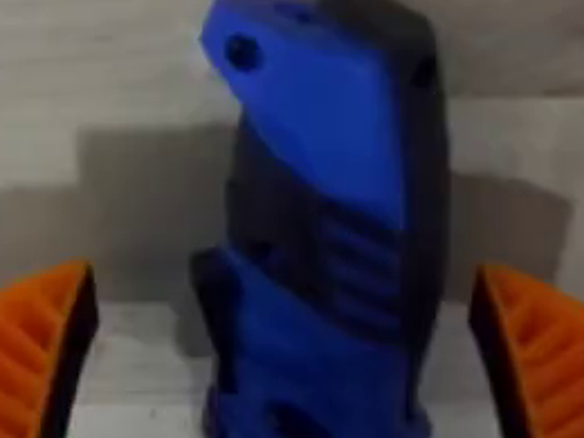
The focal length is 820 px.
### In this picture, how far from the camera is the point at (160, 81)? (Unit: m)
0.19 meters or so.

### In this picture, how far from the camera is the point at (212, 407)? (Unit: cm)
20 centimeters.

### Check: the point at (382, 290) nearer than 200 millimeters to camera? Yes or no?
Yes.

